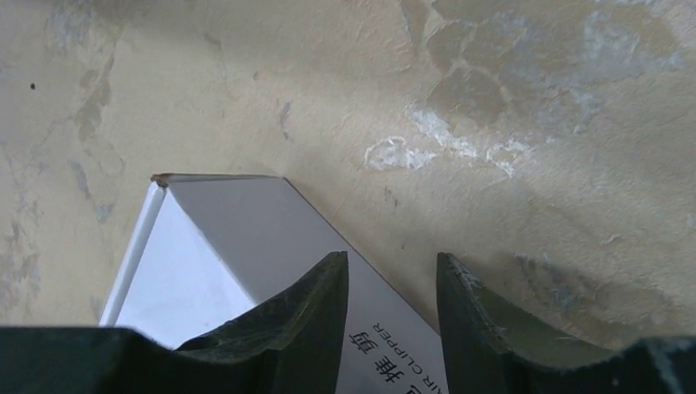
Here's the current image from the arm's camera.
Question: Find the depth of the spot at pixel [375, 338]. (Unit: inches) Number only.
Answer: 6.2

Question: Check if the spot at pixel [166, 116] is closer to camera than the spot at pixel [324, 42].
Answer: No.

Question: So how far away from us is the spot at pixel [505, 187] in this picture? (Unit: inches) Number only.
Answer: 6.1

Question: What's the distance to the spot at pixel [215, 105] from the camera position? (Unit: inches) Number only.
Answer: 10.0

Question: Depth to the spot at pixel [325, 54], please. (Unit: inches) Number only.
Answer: 8.0

